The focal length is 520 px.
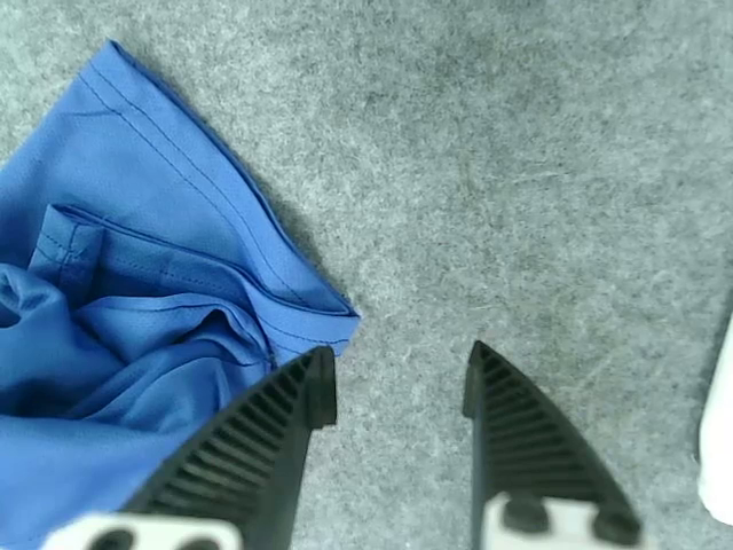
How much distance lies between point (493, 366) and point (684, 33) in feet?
0.519

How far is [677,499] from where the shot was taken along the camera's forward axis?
0.784ft

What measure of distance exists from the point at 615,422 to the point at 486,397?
5.98 inches

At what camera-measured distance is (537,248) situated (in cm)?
21.0

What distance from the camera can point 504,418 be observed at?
102 mm

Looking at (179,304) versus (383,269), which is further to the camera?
(383,269)

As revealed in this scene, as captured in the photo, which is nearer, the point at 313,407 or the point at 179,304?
the point at 313,407

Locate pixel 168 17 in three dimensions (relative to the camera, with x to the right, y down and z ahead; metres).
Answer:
(-0.073, -0.096, 0.193)

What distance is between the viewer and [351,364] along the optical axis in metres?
0.225

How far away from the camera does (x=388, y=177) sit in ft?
0.671

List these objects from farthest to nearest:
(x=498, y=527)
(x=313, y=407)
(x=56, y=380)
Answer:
1. (x=56, y=380)
2. (x=313, y=407)
3. (x=498, y=527)

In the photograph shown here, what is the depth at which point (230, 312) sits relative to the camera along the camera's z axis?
0.195 metres

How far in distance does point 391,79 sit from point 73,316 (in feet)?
0.468

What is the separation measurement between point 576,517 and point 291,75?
0.573 feet

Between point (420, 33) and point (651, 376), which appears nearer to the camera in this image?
point (420, 33)

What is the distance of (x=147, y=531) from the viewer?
0.072 m

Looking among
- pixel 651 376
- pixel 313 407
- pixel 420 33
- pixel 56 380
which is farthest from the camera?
pixel 651 376

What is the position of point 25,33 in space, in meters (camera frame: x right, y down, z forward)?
(-0.128, -0.092, 0.195)

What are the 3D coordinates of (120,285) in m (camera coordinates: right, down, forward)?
(-0.096, 0.004, 0.204)

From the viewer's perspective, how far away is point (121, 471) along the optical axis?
0.530 feet

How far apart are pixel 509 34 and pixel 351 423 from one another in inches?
6.72

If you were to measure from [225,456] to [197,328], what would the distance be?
0.108 meters

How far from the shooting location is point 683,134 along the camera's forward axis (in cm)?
19.9
